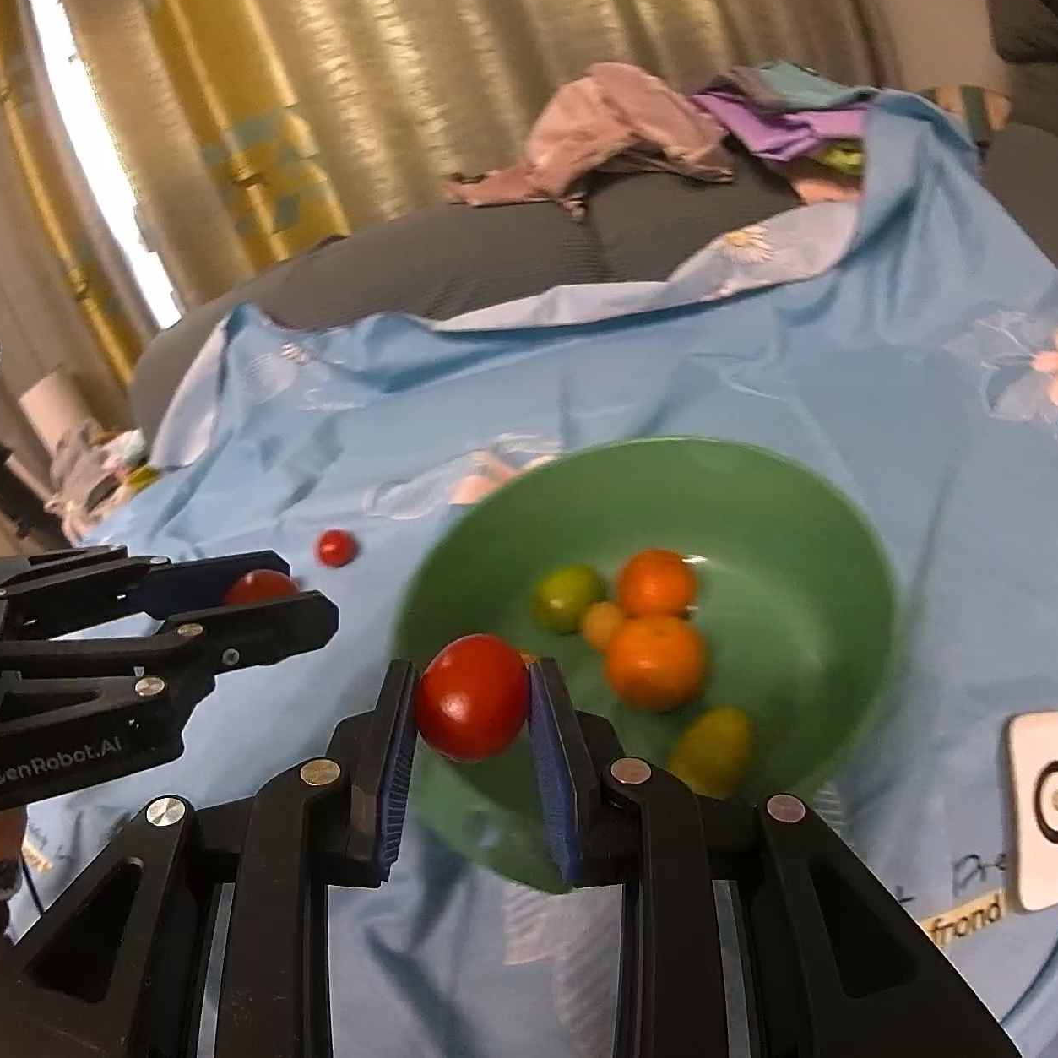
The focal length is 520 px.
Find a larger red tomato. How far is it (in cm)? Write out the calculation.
Position in the image: (473, 701)
Opposite edges: (472, 635), (472, 761)
Span in the image = 761 − 635 = 126 px
Actual span ≈ 2.8 cm
Distance = focal length × actual span / span in the image = 520 × 2.8 / 126 = 11.6 cm
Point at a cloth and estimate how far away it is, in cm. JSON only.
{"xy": [618, 118], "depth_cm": 43.9}
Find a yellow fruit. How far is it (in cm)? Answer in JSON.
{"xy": [712, 758], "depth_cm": 16.7}
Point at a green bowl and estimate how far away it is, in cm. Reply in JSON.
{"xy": [796, 610], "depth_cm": 21.8}
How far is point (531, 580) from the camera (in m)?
0.284
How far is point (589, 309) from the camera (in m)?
0.535
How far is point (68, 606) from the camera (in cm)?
13.1
